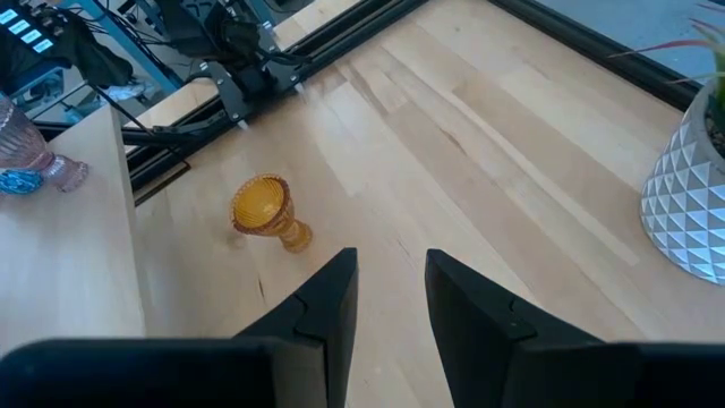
find the forward offset of the black bar at pixel (646, 73) from the fingertips along the gripper's axis
Answer in cm. Digits only. -> 32.3
Compute the lateral displacement of the black bar at pixel (646, 73) from the center of the fingertips. Answer in cm. -> 29.9 to the right
In the image, to point at the black bar at pixel (646, 73), up or down for the end effector? -> up
